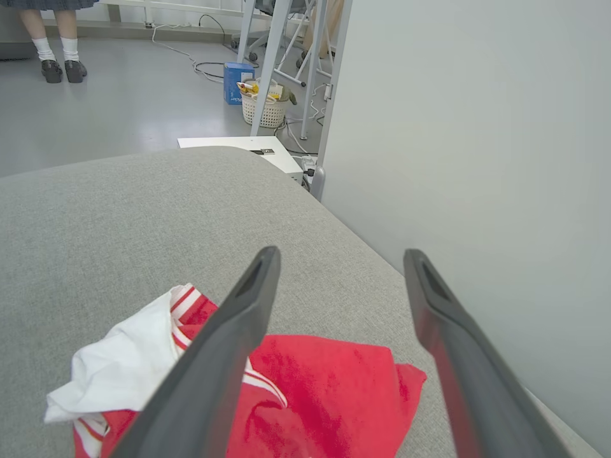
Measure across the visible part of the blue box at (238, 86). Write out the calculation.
Physical size: about 21.2 cm
Edge pixels: (238, 63), (238, 104)
Size in pixels = 104 - 63 = 41 px
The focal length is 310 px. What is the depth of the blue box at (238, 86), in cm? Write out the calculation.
Depth = focal length * physical size / size in pixels = 310 * 21.2 / 41 = 160.3 cm
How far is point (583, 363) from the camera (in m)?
0.438
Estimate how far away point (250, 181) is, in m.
0.519
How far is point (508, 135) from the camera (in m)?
0.440
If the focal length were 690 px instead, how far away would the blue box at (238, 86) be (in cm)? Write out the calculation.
Depth = focal length * physical size / size in pixels = 690 * 21.2 / 41 = 356.8 cm
